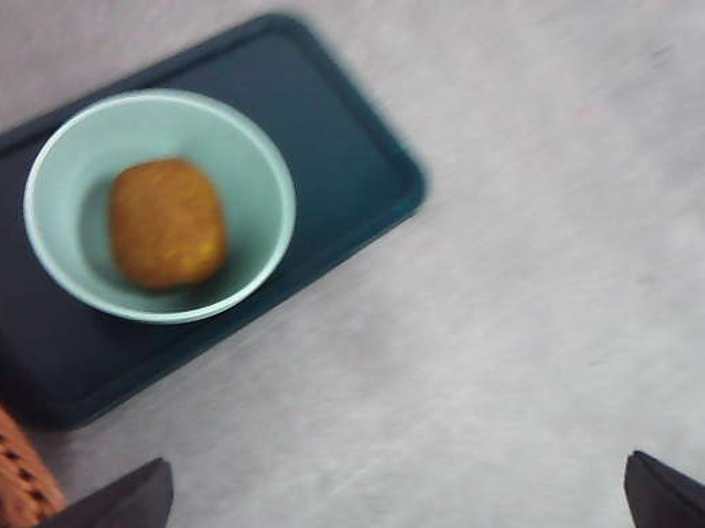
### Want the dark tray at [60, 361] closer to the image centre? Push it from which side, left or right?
left

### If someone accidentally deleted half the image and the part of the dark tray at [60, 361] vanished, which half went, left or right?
left

